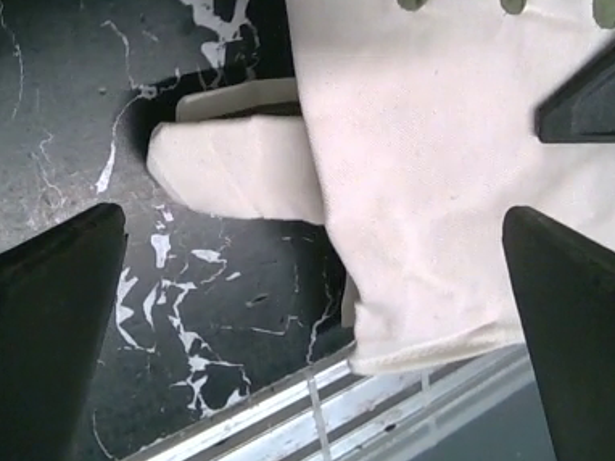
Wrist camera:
I need to line up with the glove at (419, 100). How far sideways? (in cm) Reply in plain English. Answer: Estimate: 3.6 cm to the right.
Depth estimate for the glove at (419, 100), please. (in cm) Reply in plain English. Answer: Roughly 21.9 cm from the viewpoint.
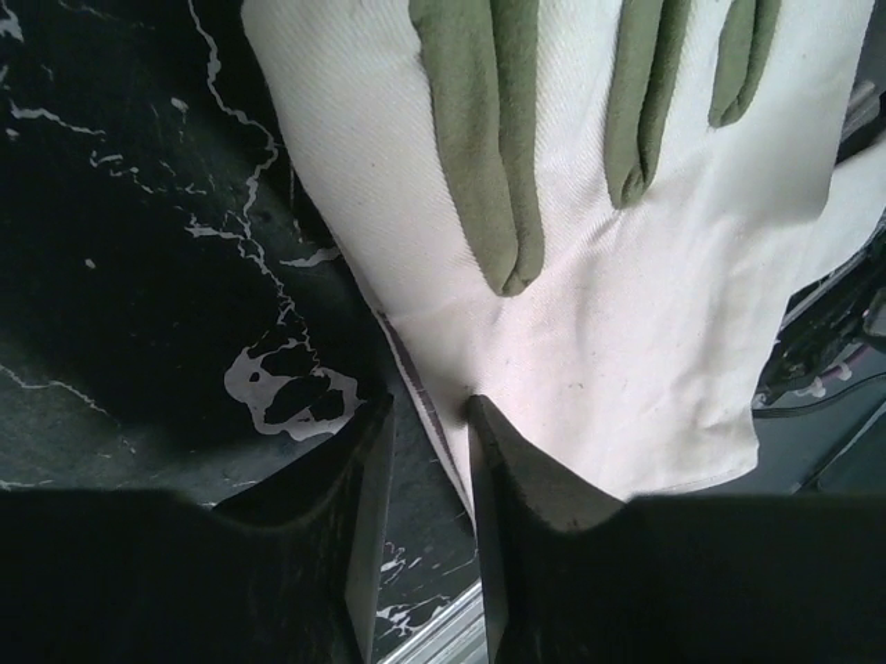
I need to line up with the fabric at (623, 360). How far sideways? (in cm) Reply in plain English. Answer: Estimate: 6.4 cm to the right.
Depth estimate for the fabric at (623, 360), please. (in cm) Reply in plain English. Answer: Roughly 17.9 cm from the viewpoint.
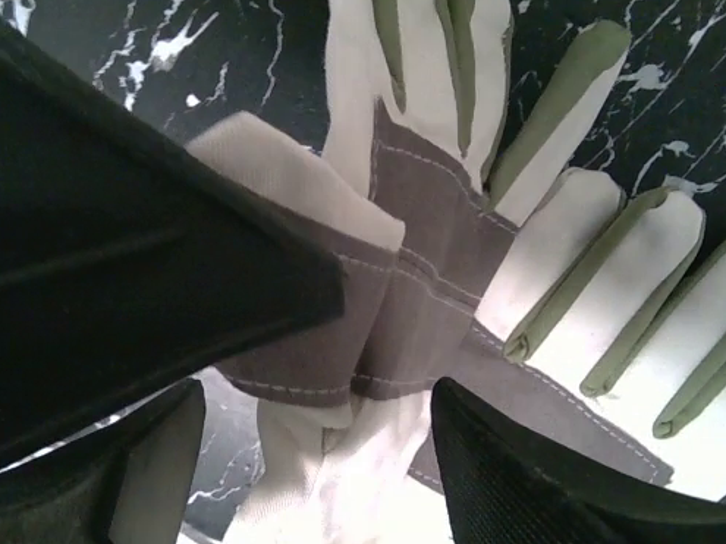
I need to line up with the glove at (417, 37). How far sideways? (in cm) Reply in plain English. Answer: Estimate: 2.9 cm to the right.
Depth estimate for the glove at (417, 37), please. (in cm) Reply in plain English. Answer: Roughly 17.2 cm from the viewpoint.
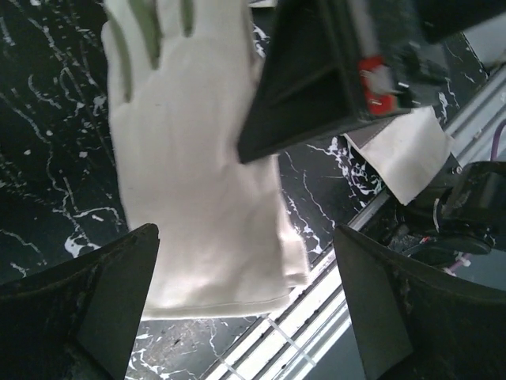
I need to line up with the fabric at (408, 150). How far sideways? (in cm) Reply in plain English. Answer: Estimate: 20.1 cm to the right.
Depth estimate for the fabric at (408, 150), please. (in cm) Reply in plain English. Answer: Roughly 38.5 cm from the viewpoint.
